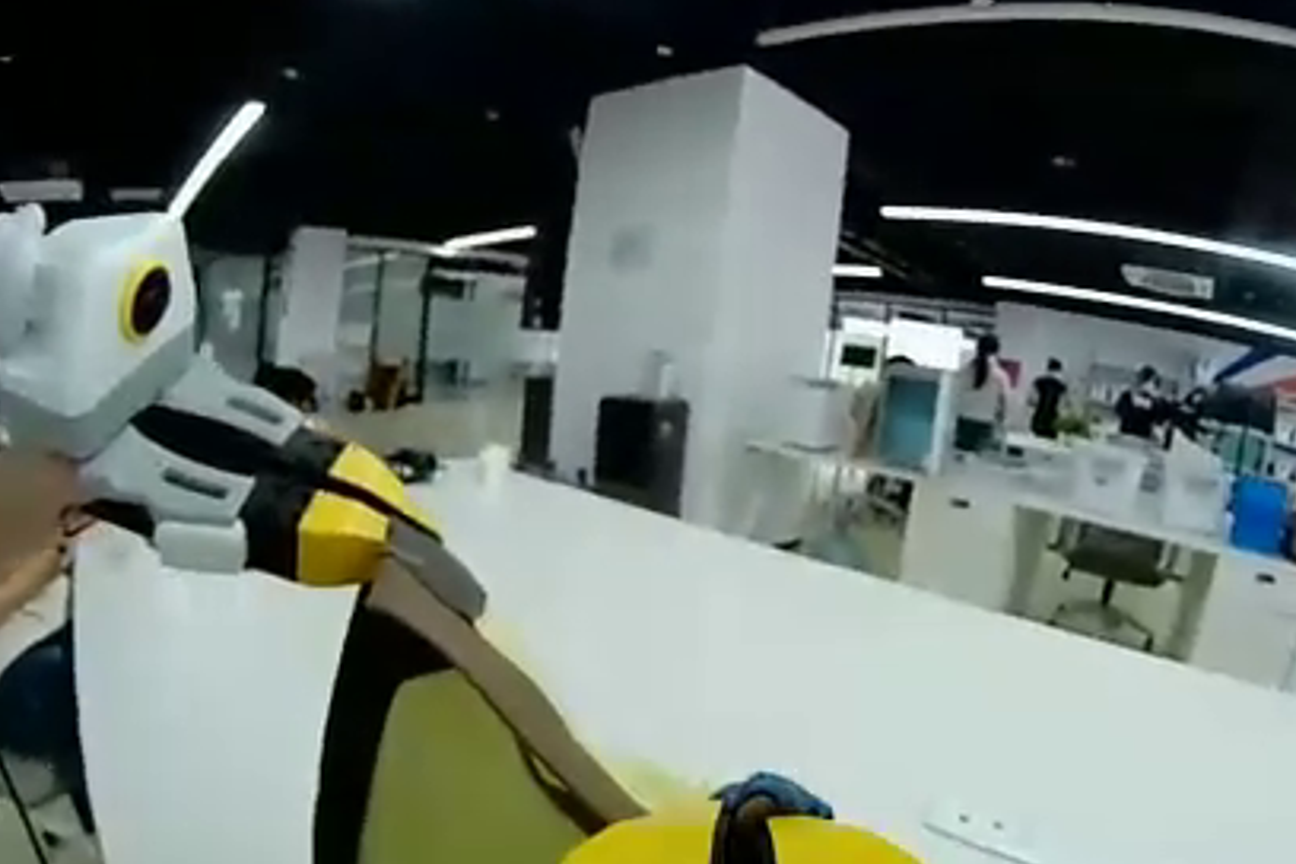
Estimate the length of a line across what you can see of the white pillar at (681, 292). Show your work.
True size ≈ 137.7 cm
Edge pixels: (567, 278), (826, 310)
Apparent size = √((826 - 567)² + (310 - 278)²) = 261 px
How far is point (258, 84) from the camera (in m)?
2.565
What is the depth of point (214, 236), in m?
4.619
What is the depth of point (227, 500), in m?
0.172
